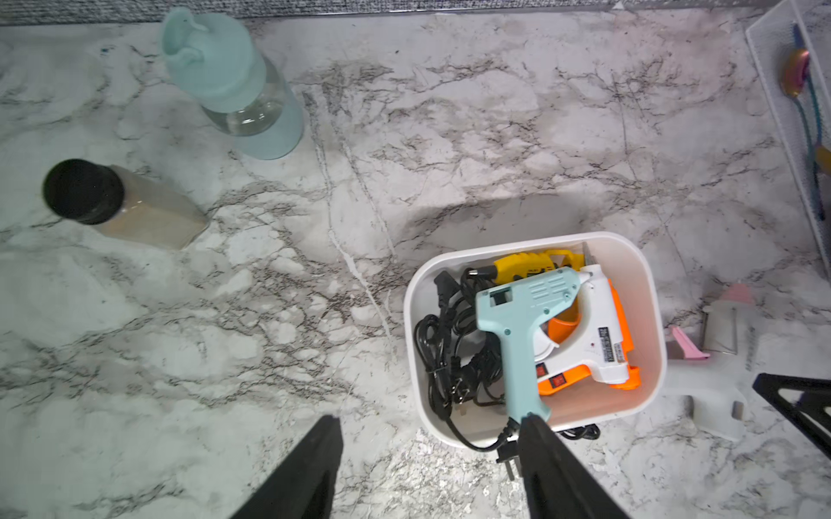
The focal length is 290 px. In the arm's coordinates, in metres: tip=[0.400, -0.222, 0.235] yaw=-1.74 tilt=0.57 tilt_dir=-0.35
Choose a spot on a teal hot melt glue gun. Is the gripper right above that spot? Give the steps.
Teal hot melt glue gun: pixel (515, 307)
Where the gripper would land: (401, 333)
Error right in the picture ~ 0.097 m
Error up in the picture ~ 0.030 m
Picture right, in the arm's axes = (cos(yaw), sin(yaw)) = (cos(-1.74), sin(-1.74)) = (-0.168, -0.986)
Picture up, in the arm's axes = (-sin(yaw), cos(yaw)) = (0.986, -0.168)
Move = error right * picture right + error up * picture up = 0.097 * (-0.168, -0.986) + 0.030 * (0.986, -0.168) = (0.013, -0.101) m
Goal = tip + move = (0.400, -0.222) + (0.013, -0.101) = (0.413, -0.323) m
Length of the move = sqrt(0.013**2 + (-0.101)**2) = 0.102 m
Lined up (within 0.02 m)? 0.102 >= 0.02, so no
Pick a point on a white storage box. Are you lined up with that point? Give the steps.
White storage box: pixel (587, 402)
Where the gripper would land: (401, 333)
Error right in the picture ~ 0.175 m
Error up in the picture ~ -0.057 m
Picture right, in the arm's axes = (cos(yaw), sin(yaw)) = (cos(-1.74), sin(-1.74)) = (-0.168, -0.986)
Picture up, in the arm's axes = (-sin(yaw), cos(yaw)) = (0.986, -0.168)
Move = error right * picture right + error up * picture up = 0.175 * (-0.168, -0.986) + (-0.057) * (0.986, -0.168) = (-0.086, -0.163) m
Goal = tip + move = (0.400, -0.222) + (-0.086, -0.163) = (0.314, -0.385) m
Length of the move = sqrt((-0.086)**2 + (-0.163)**2) = 0.184 m
Lined up (within 0.02 m)? 0.184 >= 0.02, so no
